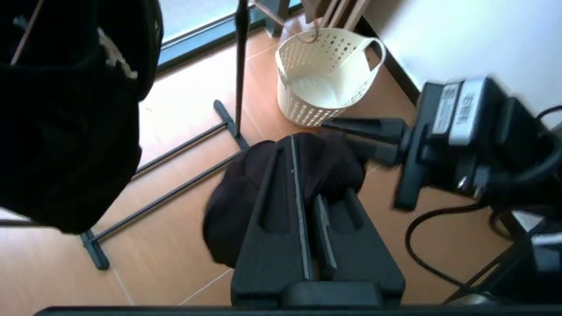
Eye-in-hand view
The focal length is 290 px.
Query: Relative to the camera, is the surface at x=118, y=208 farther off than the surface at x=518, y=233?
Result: no
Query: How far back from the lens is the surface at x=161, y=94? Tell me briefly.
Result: Roughly 4.4 feet.
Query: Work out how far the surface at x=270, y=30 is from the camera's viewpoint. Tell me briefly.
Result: 5.0 feet.
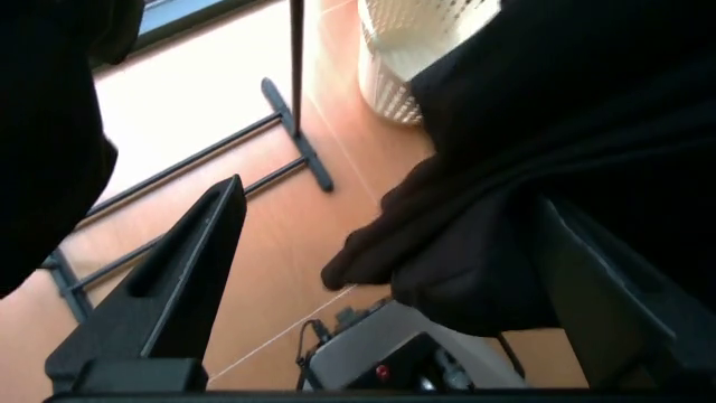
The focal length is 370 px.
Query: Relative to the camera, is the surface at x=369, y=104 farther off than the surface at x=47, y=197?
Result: yes
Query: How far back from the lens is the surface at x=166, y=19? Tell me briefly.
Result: Roughly 3.5 feet.
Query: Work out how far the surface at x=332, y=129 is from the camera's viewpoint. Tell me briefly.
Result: 3.9 feet.
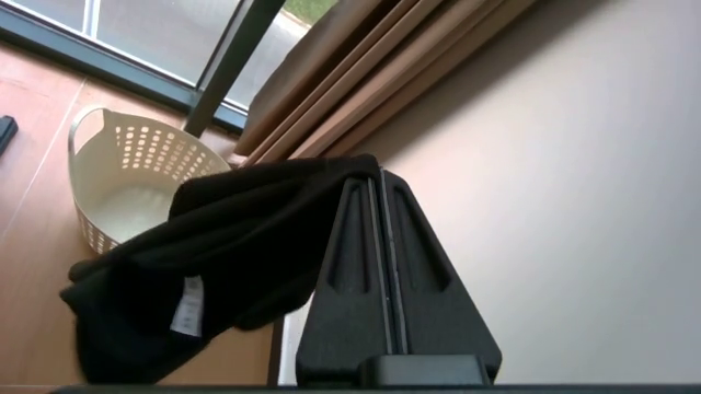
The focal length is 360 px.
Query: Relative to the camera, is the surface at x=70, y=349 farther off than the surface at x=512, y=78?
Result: yes
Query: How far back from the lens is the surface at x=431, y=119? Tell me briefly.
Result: Roughly 3.2 feet.
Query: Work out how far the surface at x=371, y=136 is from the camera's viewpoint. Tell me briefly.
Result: 3.8 feet.
